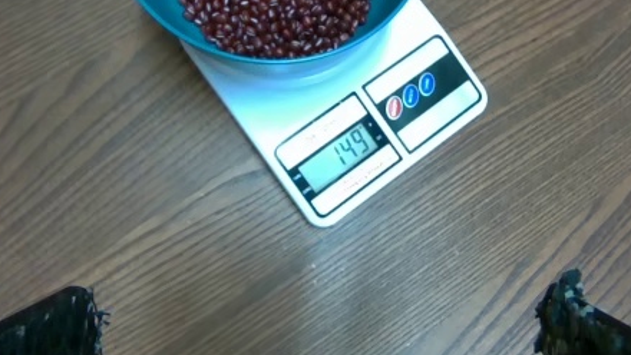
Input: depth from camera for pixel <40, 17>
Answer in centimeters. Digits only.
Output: 32.1
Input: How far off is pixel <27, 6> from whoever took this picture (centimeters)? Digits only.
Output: 32.2
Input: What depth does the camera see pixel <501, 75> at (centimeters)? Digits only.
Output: 33.5
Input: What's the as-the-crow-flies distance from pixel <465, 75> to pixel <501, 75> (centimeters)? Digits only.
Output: 4.0
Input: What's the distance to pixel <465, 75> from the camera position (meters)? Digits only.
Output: 0.314
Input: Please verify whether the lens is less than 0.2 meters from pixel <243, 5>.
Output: no
